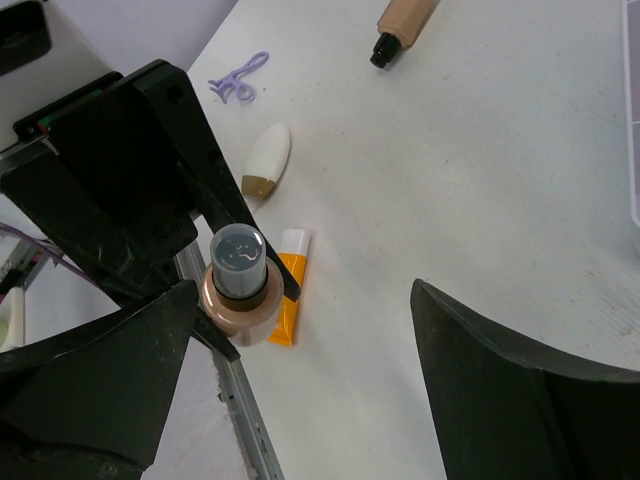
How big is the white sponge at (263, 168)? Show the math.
Real size ≈ 9.9 cm
Edges: (252, 199), (280, 124)
Apparent size = √((280 - 252)² + (199 - 124)²) = 80 px
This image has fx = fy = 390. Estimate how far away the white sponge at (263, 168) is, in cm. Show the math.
Depth = focal length × real size / apparent size = 390 × 9.9 / 80 = 48.3 cm
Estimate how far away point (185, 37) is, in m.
0.719
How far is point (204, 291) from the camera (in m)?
0.174
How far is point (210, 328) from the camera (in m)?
0.182
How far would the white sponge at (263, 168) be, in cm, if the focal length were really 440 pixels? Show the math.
Depth = focal length × real size / apparent size = 440 × 9.9 / 80 = 54.5 cm
